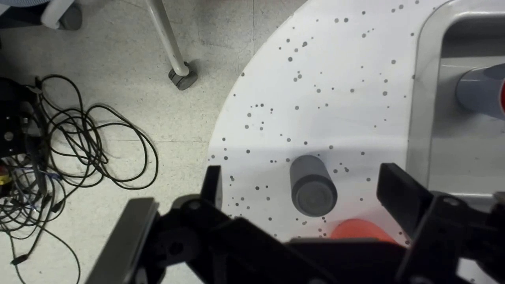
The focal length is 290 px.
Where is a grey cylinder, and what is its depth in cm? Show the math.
Position in the image: (313, 186)
Opposite edges: (291, 187), (333, 184)
Span in pixels = √((333 − 291)² + (187 − 184)²) = 42 px
Physical span ≈ 2.5 cm
Depth = focal length × physical span / span in pixels = 290 × 2.5 / 42 = 17.3 cm
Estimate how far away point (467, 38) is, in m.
0.240
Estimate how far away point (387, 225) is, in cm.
23.0
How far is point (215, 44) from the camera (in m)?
0.780
